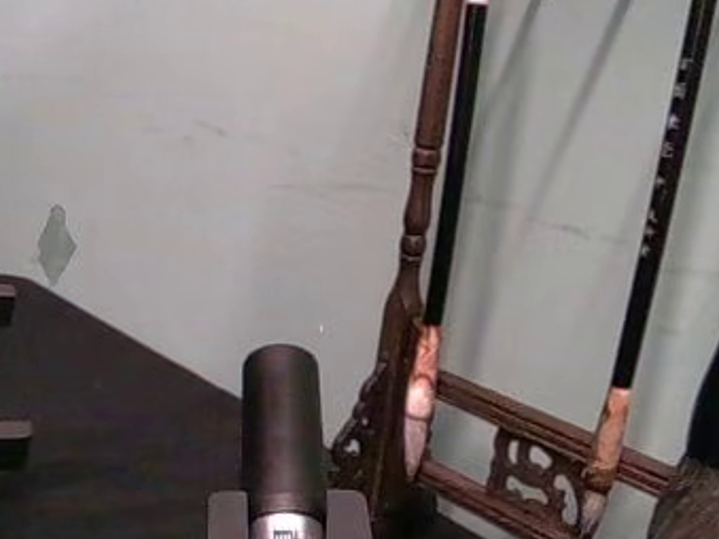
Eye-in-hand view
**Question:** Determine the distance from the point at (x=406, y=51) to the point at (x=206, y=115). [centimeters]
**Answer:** Straight line: 17.6 centimeters.

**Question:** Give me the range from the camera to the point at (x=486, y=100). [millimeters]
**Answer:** Depth: 424 millimeters.

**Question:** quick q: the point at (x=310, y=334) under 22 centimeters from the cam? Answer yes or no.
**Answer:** no

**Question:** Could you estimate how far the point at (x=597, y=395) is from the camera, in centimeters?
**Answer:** It's about 40.8 centimeters away.

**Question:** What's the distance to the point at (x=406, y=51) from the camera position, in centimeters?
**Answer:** 45.4 centimeters, roughly.

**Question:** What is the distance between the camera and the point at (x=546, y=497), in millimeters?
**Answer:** Its depth is about 374 millimeters.

